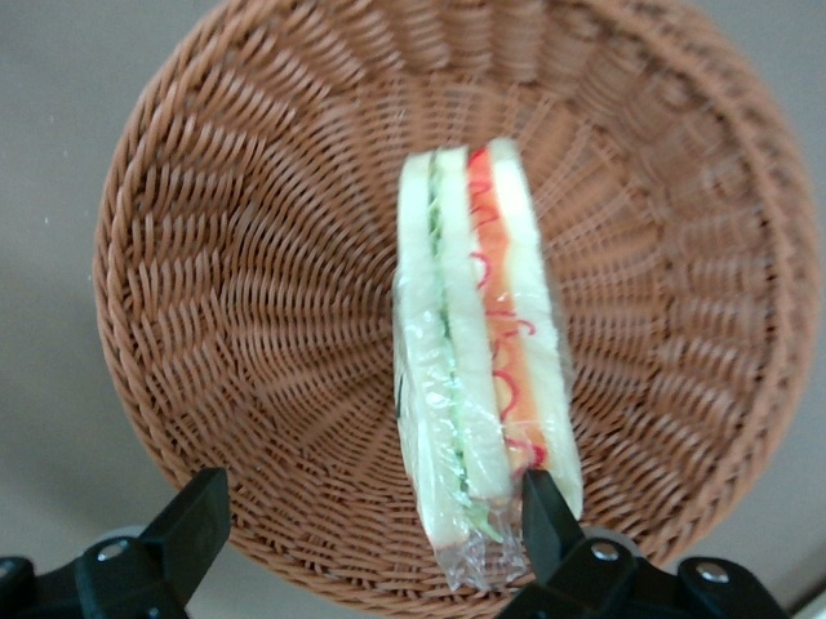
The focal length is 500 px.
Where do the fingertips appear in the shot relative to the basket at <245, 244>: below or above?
Below.
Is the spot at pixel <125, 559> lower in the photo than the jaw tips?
Yes.
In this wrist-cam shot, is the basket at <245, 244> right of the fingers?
No
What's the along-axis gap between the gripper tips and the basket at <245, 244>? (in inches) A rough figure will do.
4 in.
